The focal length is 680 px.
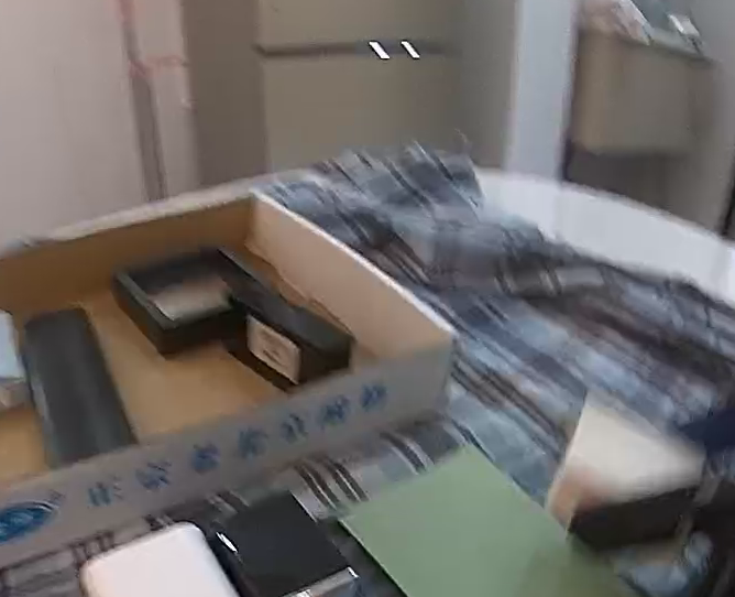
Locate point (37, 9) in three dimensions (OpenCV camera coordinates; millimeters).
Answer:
(-725, -757, 1416)

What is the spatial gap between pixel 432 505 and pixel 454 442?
0.154ft

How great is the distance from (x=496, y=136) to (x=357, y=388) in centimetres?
176.3

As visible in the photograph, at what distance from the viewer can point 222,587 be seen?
7.05 inches

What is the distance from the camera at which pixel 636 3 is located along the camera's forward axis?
7.970 feet

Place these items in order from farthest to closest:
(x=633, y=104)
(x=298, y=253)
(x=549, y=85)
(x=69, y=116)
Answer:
(x=633, y=104) → (x=549, y=85) → (x=69, y=116) → (x=298, y=253)

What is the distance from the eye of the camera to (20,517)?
0.192 metres

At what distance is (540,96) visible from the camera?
73.30 inches

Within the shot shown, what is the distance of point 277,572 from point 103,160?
1675 millimetres

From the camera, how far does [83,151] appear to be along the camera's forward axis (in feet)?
5.318

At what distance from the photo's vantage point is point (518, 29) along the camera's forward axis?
1.714 m

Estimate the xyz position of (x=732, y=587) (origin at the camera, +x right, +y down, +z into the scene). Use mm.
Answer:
(137, 88, 202)

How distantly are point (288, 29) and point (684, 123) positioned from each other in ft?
5.304

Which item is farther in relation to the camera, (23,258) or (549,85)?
(549,85)

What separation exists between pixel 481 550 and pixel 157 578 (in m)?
0.112

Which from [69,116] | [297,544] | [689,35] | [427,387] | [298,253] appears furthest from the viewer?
[689,35]

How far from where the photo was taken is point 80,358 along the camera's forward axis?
29.3cm

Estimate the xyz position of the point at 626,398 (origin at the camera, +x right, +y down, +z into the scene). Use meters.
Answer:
(0.136, 0.043, 0.332)

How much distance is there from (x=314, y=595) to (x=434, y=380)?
0.126 m

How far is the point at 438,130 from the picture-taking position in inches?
64.60

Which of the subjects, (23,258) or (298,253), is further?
(298,253)

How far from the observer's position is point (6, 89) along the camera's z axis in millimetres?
1448

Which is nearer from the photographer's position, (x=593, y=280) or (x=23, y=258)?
(x=23, y=258)
